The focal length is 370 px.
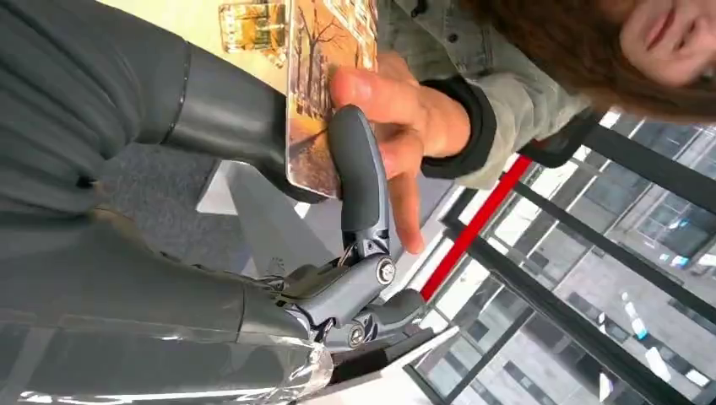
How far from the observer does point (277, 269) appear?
1.269 m

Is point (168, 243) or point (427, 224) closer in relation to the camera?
point (168, 243)

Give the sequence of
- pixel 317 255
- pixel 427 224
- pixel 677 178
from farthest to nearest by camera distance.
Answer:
pixel 427 224, pixel 677 178, pixel 317 255

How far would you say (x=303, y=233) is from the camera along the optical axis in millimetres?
1383

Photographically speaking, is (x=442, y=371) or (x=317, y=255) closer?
(x=317, y=255)

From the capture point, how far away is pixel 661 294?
252.2cm

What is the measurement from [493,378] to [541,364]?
0.425 meters

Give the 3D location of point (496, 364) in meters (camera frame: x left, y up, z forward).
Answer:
(-1.195, -1.381, 3.137)

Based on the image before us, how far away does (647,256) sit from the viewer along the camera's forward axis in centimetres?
259.6

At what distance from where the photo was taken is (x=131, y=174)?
124.7 cm

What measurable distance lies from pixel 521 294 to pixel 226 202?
2.482 m

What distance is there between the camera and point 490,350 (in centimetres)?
318.1

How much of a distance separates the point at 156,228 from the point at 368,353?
0.990 m

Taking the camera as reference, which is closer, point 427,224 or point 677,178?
point 677,178

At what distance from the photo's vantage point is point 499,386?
10.201 ft

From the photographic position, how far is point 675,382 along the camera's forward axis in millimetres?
2426

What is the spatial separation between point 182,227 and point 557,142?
141.3 centimetres

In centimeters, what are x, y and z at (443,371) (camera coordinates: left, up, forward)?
(-79.0, -154.7, 337.7)

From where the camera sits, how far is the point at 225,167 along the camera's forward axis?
57.02 inches

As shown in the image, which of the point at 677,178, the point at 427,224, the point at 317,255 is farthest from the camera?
the point at 427,224

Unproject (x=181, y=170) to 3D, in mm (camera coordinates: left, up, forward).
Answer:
(661, 132, 1357)

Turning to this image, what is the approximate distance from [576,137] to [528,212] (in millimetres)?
2396

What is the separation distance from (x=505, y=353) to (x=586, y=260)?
1029 mm
